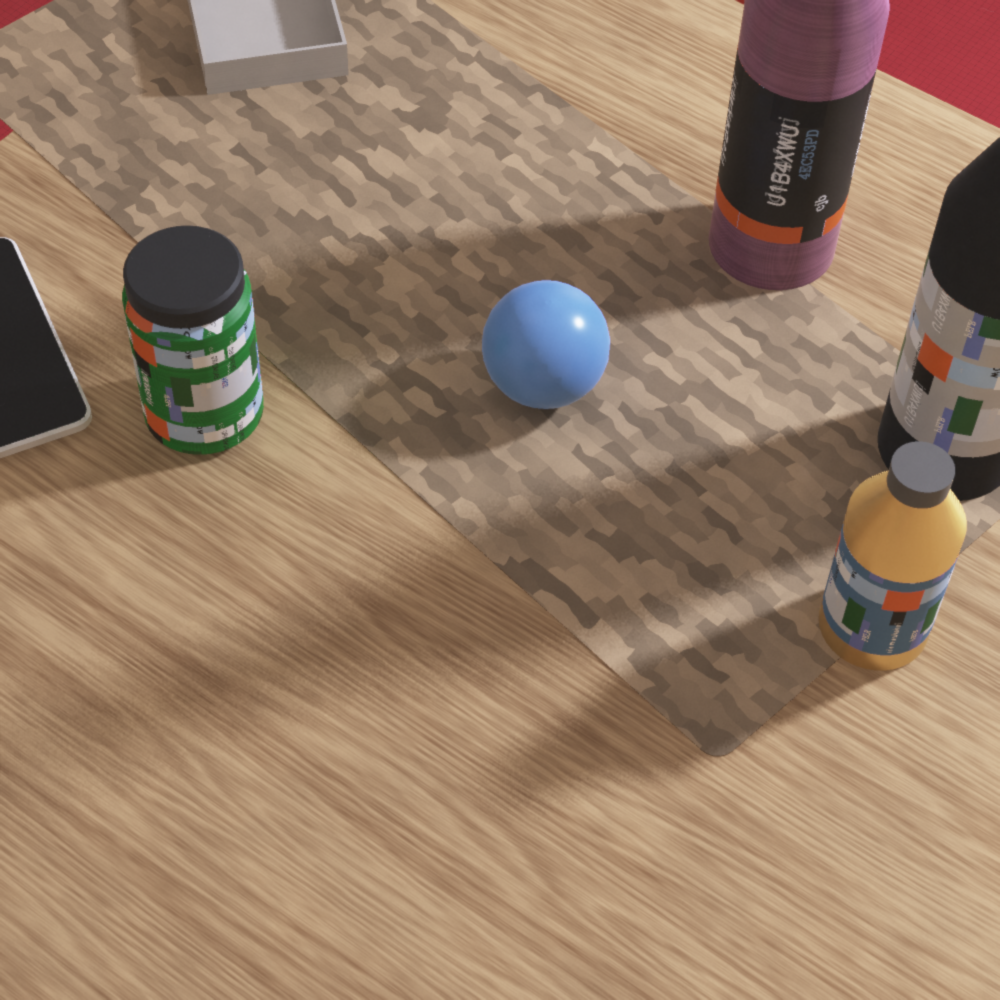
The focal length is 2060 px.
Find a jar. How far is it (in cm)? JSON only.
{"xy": [193, 339], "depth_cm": 105.3}
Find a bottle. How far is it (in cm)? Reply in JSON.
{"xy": [893, 560], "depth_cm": 98.8}
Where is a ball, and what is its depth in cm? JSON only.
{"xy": [545, 344], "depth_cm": 110.7}
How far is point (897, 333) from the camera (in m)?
1.20
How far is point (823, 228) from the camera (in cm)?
118.4
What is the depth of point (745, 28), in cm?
109.5
